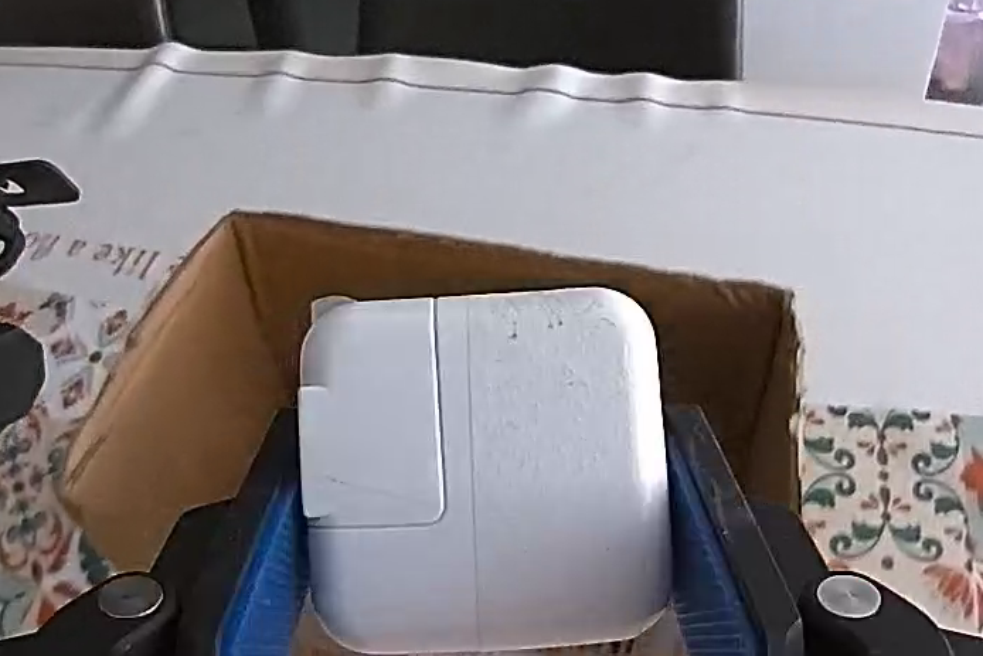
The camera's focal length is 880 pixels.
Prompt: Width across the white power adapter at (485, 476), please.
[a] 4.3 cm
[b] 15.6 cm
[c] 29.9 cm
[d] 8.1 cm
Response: [a]

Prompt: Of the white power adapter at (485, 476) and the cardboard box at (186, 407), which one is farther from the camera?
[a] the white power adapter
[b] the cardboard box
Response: [b]

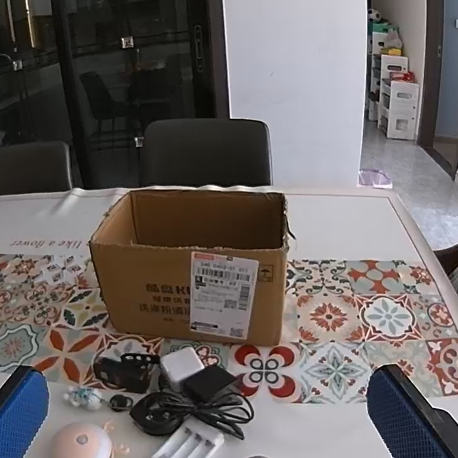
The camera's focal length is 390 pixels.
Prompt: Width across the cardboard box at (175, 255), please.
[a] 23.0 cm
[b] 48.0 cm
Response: [a]

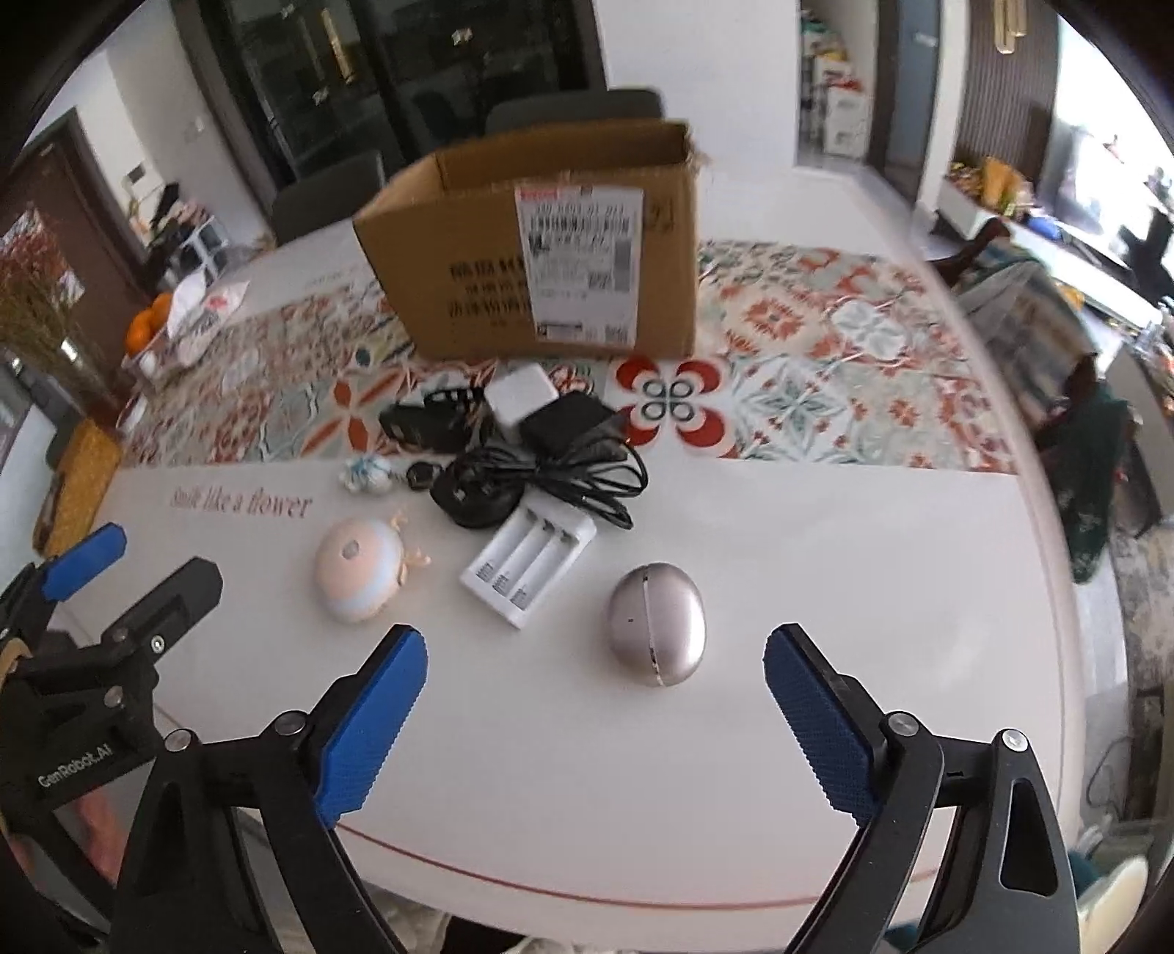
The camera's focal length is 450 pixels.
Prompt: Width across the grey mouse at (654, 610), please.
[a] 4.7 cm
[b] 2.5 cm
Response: [a]

